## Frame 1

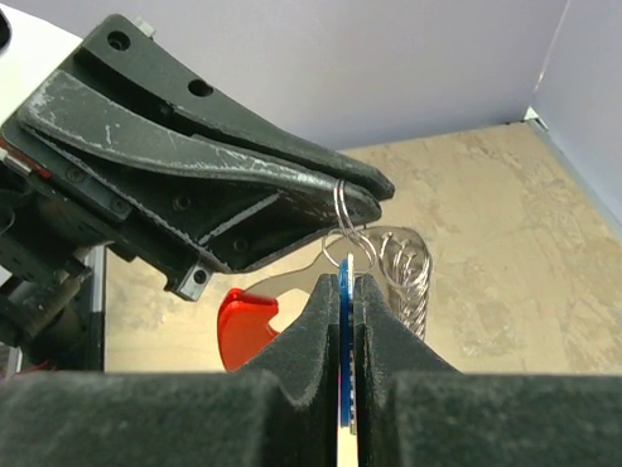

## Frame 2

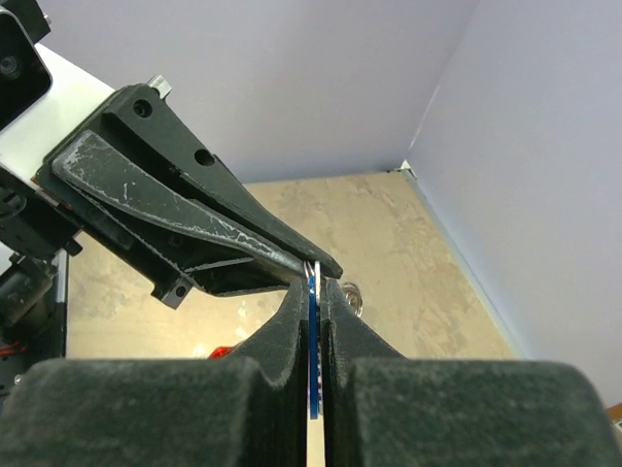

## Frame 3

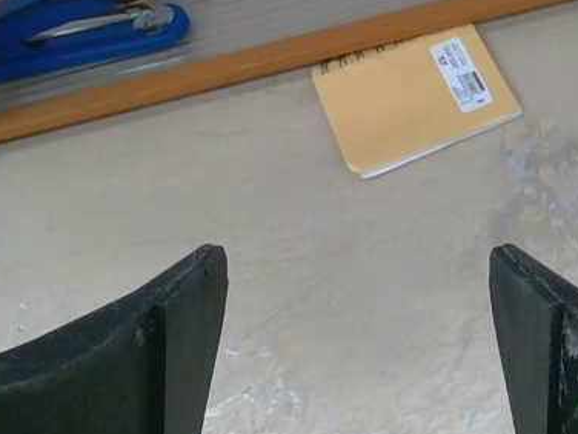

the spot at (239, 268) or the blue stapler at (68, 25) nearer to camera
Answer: spot at (239, 268)
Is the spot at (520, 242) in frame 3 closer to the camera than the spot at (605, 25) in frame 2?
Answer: yep
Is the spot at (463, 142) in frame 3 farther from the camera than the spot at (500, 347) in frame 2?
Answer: nope
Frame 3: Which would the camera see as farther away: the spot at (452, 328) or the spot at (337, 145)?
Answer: spot at (337, 145)
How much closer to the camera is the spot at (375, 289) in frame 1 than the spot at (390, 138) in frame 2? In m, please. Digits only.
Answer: 0.808
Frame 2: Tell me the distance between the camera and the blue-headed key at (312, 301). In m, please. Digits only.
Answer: 0.118
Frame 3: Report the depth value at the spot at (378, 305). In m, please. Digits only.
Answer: 0.319
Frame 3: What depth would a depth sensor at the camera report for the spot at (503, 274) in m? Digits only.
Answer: 0.134
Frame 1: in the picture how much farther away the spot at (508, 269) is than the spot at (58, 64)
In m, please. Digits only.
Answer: 0.459
